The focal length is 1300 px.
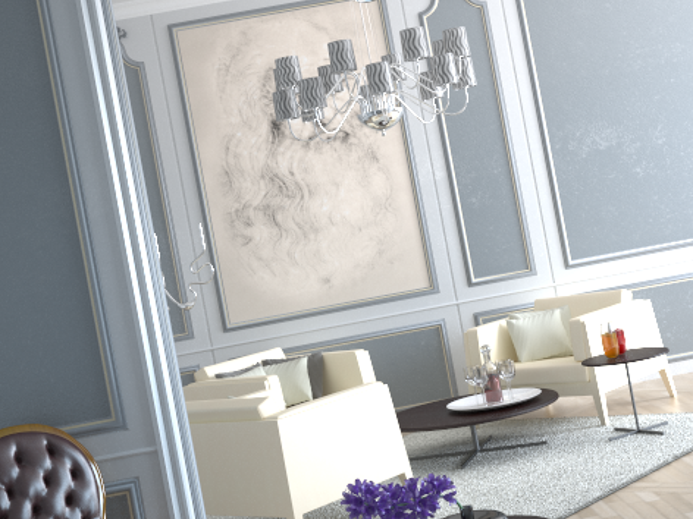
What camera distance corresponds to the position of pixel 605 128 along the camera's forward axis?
25.4 feet

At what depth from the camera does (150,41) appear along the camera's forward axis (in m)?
7.62

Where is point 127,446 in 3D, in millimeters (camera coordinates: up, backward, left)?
(-575, -4028, 676)

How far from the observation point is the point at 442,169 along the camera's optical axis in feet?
25.2

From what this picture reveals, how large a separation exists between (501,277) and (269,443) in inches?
116

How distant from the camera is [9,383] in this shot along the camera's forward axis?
13.2 feet

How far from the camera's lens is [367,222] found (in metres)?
7.69

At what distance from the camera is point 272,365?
714 centimetres

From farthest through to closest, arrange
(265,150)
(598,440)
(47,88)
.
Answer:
(265,150), (598,440), (47,88)

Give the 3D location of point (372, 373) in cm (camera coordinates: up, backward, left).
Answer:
(-62, -708, -14)

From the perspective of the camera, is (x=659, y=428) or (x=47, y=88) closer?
(x=47, y=88)

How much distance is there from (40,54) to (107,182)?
445mm

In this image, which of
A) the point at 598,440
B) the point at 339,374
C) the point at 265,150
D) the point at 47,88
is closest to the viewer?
the point at 47,88

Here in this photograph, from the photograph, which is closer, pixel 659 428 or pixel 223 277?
pixel 659 428

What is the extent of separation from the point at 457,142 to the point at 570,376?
173 cm

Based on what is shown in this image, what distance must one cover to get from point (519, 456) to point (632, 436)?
1.77 ft

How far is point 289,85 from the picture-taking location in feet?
19.9

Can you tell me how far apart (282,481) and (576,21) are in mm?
3854

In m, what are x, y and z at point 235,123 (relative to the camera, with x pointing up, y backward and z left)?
(0.80, -7.65, 0.65)

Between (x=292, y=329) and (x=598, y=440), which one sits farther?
(x=292, y=329)

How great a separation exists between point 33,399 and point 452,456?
2.92 meters

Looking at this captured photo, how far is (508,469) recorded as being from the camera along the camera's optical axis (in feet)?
19.4

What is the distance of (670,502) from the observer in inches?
192
